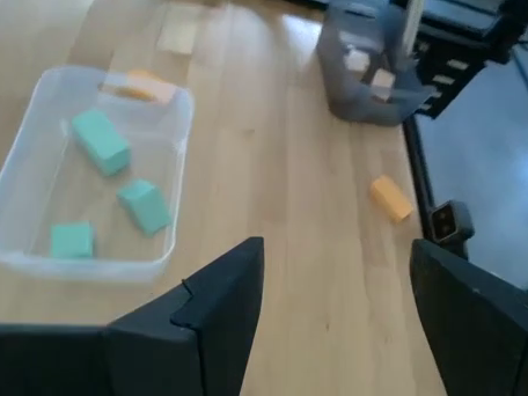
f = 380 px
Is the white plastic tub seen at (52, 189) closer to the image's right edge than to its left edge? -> No.
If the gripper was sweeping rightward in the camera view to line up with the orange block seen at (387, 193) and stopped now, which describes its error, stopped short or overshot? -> Stopped short.
